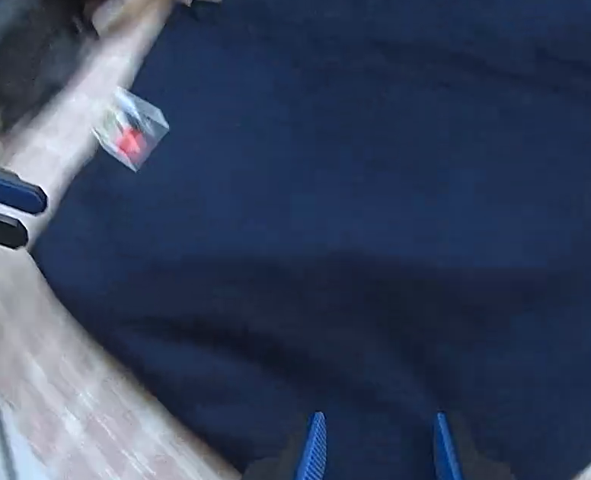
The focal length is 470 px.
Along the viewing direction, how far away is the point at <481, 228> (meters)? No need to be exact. 0.15
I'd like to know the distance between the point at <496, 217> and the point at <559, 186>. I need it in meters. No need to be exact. 0.03
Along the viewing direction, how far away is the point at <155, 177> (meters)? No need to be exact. 0.24
